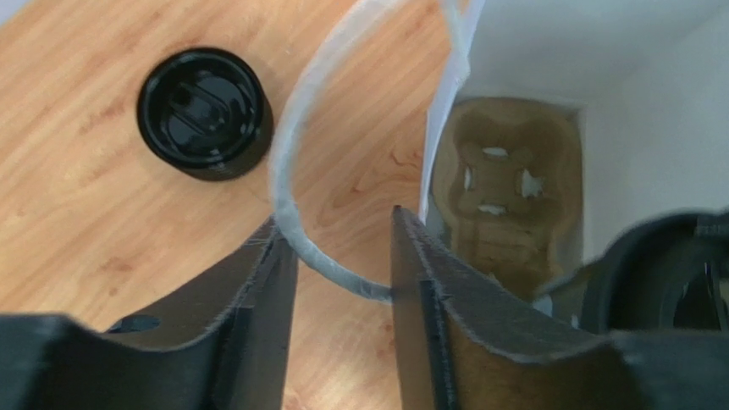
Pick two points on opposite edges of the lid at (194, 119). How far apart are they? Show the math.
Physical size ~ 8.8 cm
Edge pixels: (145, 141), (262, 91)
Size in the image = sqrt((262 - 145)**2 + (141 - 91)**2) = 127 px
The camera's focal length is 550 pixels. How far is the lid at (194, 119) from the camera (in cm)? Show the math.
Distance = focal length * physical size / size in the image = 550 * 8.8 / 127 = 38.1 cm
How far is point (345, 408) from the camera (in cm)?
41.5
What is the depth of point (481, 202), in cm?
43.1
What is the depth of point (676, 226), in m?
0.167
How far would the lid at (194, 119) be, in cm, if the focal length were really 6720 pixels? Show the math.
Distance = focal length * physical size / size in the image = 6720 * 8.8 / 127 = 465.6 cm
